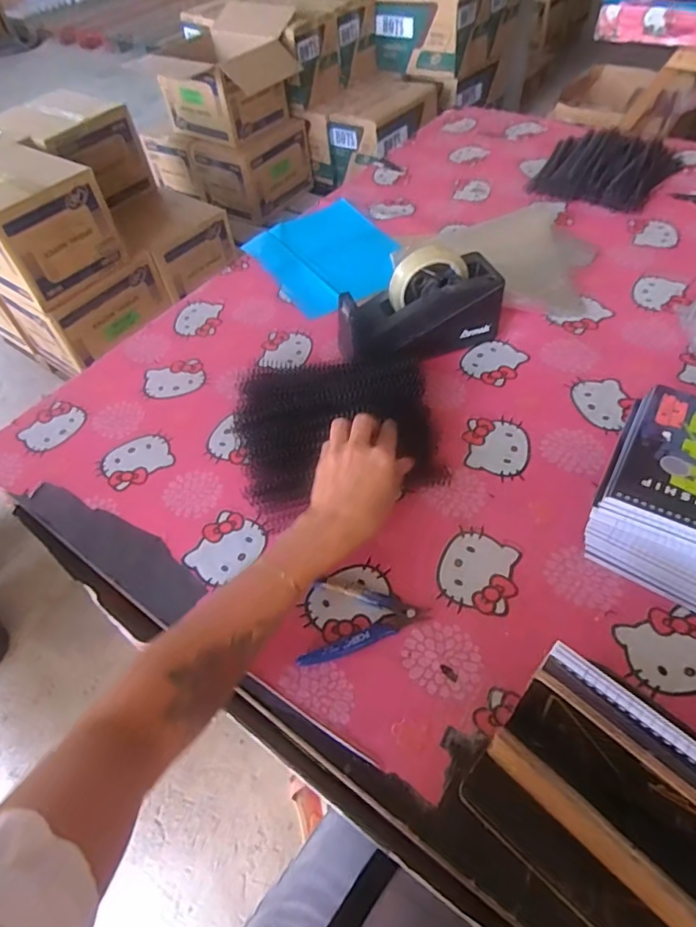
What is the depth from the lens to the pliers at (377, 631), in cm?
47.7
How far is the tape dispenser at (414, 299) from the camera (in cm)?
67.0
